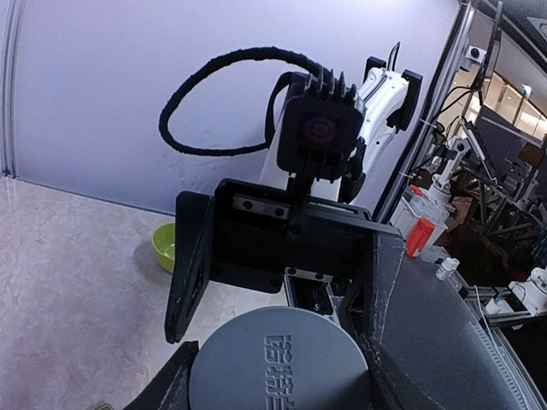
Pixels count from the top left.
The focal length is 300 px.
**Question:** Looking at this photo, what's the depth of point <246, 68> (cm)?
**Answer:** Approx. 58.1 cm.

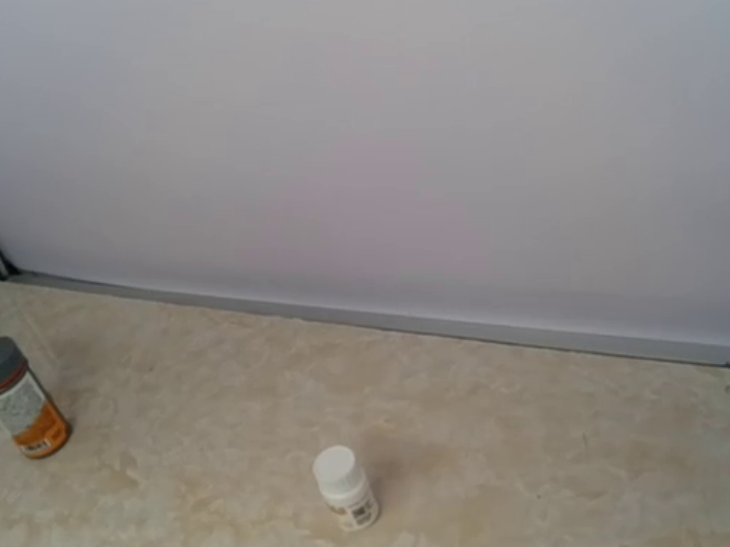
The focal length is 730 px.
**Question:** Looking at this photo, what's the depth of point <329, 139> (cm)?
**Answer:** Approx. 60.9 cm.

